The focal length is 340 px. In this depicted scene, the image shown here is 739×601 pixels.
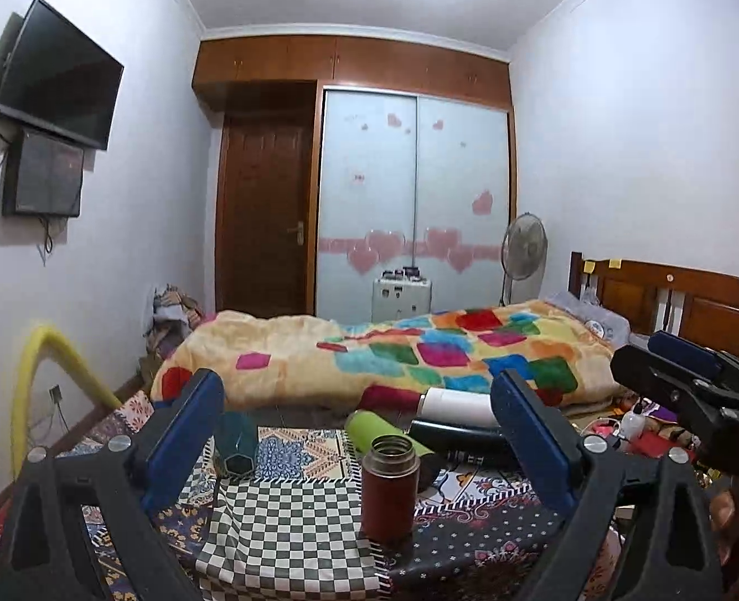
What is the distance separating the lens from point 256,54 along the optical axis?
2.001 metres

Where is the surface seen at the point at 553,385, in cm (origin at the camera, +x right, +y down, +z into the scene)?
(57.0, 27.0, 92.3)

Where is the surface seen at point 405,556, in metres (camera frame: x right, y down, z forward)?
(0.041, 0.280, 0.292)

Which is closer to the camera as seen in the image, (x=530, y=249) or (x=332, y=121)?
(x=530, y=249)

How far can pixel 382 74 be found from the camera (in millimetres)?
2155

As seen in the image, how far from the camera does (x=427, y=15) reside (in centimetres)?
179.1

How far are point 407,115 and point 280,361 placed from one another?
2150 millimetres

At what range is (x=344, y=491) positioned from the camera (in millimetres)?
414

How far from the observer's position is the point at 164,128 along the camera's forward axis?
1731 mm

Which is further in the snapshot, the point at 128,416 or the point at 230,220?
the point at 230,220

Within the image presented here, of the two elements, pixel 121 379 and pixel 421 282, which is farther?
pixel 421 282

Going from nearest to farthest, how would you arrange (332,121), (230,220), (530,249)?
(530,249)
(332,121)
(230,220)

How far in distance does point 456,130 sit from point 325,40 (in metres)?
1.256

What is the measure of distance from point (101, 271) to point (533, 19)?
312.8 centimetres

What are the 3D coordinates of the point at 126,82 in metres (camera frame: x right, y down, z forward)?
(-1.272, -1.117, 1.158)

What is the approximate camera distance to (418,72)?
2.180 m

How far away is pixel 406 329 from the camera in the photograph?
1229mm

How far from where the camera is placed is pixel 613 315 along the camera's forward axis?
1.242m

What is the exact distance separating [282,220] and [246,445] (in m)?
2.666

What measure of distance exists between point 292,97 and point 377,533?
292.4 centimetres

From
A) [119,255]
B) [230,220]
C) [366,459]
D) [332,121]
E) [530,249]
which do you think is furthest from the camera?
[230,220]

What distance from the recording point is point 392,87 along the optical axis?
218.5 centimetres

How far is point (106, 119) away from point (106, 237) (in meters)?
0.581
